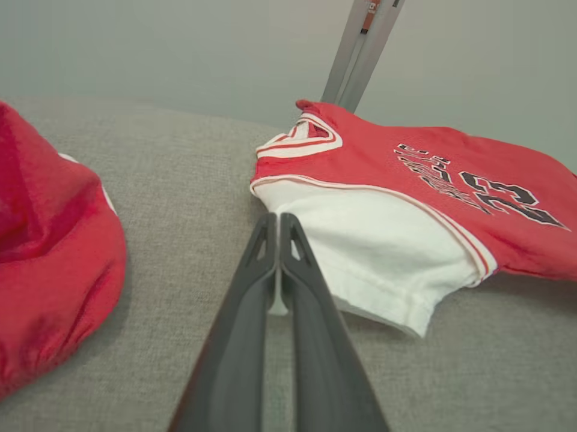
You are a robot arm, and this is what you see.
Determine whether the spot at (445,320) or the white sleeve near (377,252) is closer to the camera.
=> The white sleeve near (377,252).
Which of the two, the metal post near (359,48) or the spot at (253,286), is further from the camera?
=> The metal post near (359,48).
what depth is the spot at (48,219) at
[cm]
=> 13.0 cm.
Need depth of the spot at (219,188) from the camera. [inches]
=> 8.9 in.
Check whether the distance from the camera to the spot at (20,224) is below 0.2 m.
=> Yes.
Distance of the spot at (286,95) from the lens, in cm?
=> 61.1 cm.
